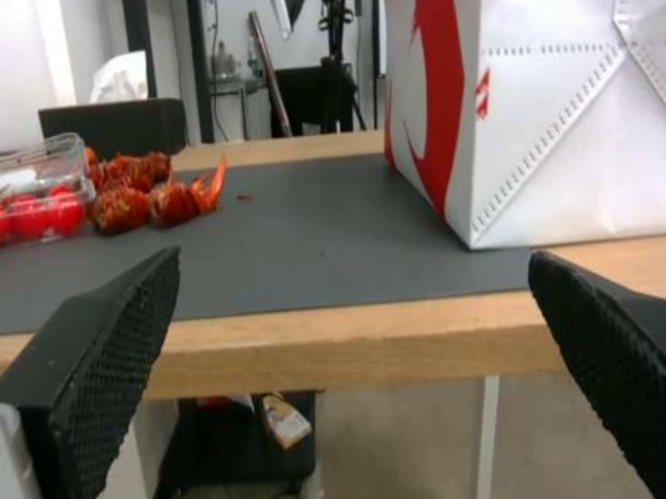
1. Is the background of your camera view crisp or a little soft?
A little soft and blurry
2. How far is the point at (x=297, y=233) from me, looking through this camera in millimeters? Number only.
342
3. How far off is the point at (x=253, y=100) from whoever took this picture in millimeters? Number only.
2145
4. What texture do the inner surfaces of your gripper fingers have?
A bumpy, ridged black texture
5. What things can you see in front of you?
I can see a table with a dark grey mat, a clear plastic container of round red items, some reddish-orange crayfish-like objects, a large white and red item with stitching, a tissue box and my two black gripper fingers.
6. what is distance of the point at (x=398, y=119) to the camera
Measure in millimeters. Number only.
408
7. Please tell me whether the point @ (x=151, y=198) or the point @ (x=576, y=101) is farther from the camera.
point @ (x=151, y=198)
